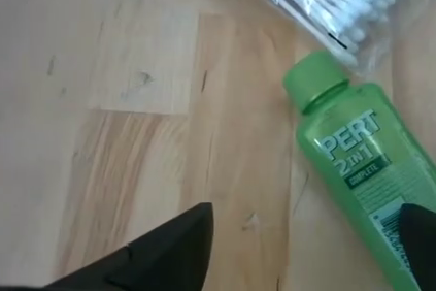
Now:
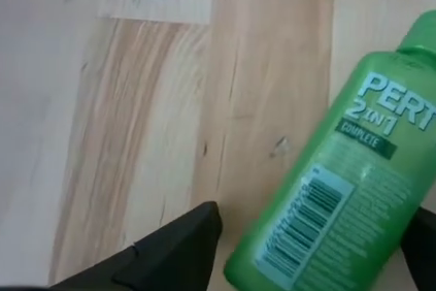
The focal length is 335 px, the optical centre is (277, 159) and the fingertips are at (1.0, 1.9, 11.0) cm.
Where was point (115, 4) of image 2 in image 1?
[105, 98]
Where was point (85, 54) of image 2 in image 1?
[76, 143]
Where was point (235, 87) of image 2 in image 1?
[211, 169]
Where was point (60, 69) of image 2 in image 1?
[55, 156]
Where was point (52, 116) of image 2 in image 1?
[47, 198]
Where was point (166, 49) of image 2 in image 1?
[150, 136]
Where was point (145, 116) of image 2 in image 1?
[132, 195]
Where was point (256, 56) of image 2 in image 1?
[226, 142]
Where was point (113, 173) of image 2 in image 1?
[103, 247]
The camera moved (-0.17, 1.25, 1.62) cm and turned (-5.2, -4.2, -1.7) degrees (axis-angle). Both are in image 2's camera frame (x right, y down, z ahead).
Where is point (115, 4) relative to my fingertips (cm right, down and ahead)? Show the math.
Same point in image 1: (105, 98)
Lens distortion: small
Without the rotation = (105, 98) rotated by (5.2, 4.2, 1.7) degrees = (134, 64)
Disparity in y = 64 - 4 = 60 px
Pixels from centre = 64 - 159 = -95 px
Depth = (focal length × move down - pixels from centre × move ahead) / disparity = (335 × 1.25 - (-95) × 1.62) / 60 = (418.75 - (-153.9)) / 60 = 572.65 / 60 = 9.5 cm
Right of the camera = (x - centre x) × depth / focal length = (115 - 277) × 9.5 / 335 = -4.6 cm
Down from the camera = (y - centre y) × depth / focal length = (4 - 159) × 9.5 / 335 = -4.4 cm
From the fingertips = (right, down, depth) - fingertips = (-4.6, -4.4, 9.5) - (1.0, 1.9, 11.0) = (-5.6, -6.3, -1.5) cm
Is that point where the fingertips would close? no
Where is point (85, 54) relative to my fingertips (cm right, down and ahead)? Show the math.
Same point in image 1: (76, 143)
Lens distortion: small
Without the rotation = (76, 143) rotated by (5.2, 4.2, 1.7) degrees = (107, 108)
Disparity in y = 108 - 54 = 54 px
Pixels from centre = 108 - 159 = -51 px
Depth = (focal length × move down - pixels from centre × move ahead) / disparity = (335 × 1.25 - (-51) × 1.62) / 54 = (418.75 - (-82.62)) / 54 = 501.37 / 54 = 9.3 cm
Right of the camera = (x - centre x) × depth / focal length = (85 - 277) × 9.3 / 335 = -5.3 cm
Down from the camera = (y - centre y) × depth / focal length = (54 - 159) × 9.3 / 335 = -2.9 cm
From the fingertips = (right, down, depth) - fingertips = (-5.3, -2.9, 9.3) - (1.0, 1.9, 11.0) = (-6.3, -4.8, -1.7) cm
Is that point where the fingertips would close? no
